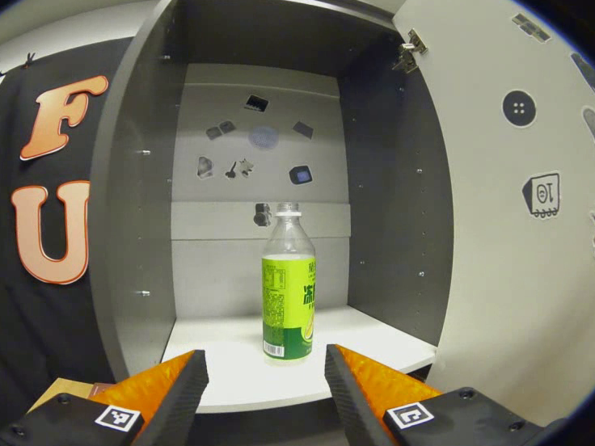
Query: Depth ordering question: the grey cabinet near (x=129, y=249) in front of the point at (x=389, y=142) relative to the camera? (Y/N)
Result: Y.
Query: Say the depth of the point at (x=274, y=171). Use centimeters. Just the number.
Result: 48.8
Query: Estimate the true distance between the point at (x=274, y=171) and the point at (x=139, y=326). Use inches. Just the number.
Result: 15.2
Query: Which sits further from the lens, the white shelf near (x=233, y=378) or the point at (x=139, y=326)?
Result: white shelf near (x=233, y=378)
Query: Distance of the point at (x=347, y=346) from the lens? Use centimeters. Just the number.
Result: 30.6
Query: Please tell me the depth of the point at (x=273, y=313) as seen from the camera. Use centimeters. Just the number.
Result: 26.6
